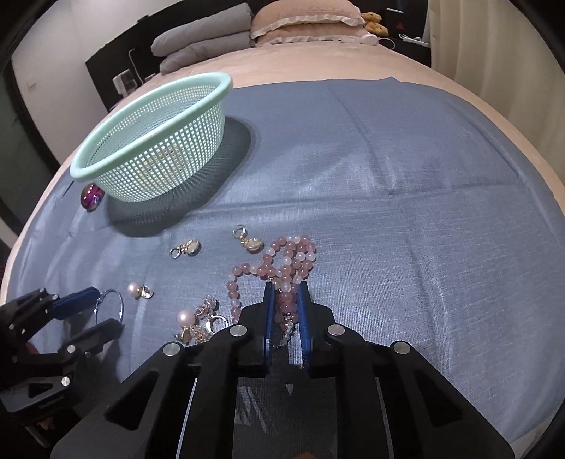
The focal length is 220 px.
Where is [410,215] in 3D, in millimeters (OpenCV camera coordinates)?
(97, -14, 143)

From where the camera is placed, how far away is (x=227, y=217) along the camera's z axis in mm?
169

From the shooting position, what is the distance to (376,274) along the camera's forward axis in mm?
124

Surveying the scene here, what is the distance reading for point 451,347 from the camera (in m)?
0.086

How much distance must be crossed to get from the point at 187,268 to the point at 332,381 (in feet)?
0.400

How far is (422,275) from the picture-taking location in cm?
11.7

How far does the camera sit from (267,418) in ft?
0.279

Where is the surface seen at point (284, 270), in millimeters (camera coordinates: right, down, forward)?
(1, 22, 135)

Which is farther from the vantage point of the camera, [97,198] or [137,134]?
[137,134]

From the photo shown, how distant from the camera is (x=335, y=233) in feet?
0.477

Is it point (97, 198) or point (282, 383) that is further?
point (97, 198)

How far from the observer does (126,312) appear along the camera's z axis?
0.433 ft

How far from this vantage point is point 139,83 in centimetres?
112.8

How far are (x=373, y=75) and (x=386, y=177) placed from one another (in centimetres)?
35.4

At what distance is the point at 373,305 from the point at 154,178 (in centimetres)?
19.5

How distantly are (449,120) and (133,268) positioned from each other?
412 millimetres

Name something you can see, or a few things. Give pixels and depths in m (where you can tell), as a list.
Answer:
- blue cloth (406, 198): 0.152 m
- pink bead necklace (283, 261)

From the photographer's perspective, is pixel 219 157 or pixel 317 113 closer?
pixel 219 157
